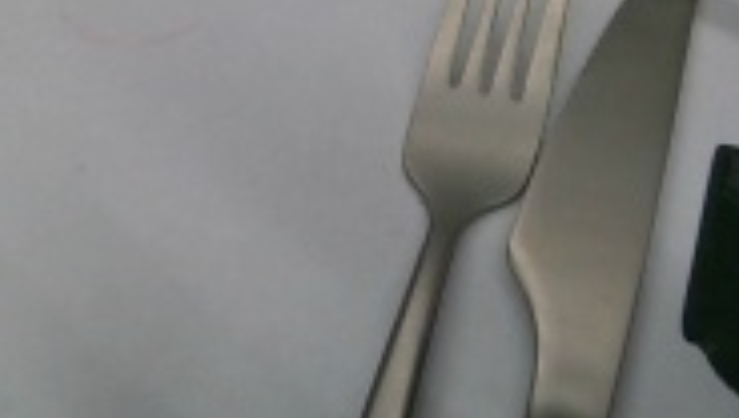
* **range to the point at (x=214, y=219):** 0.16 metres
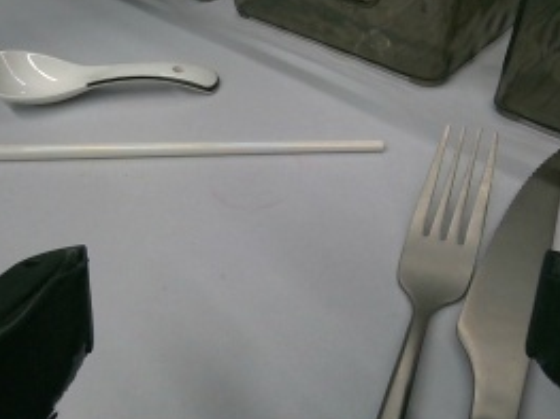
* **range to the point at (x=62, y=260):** 0.08 metres
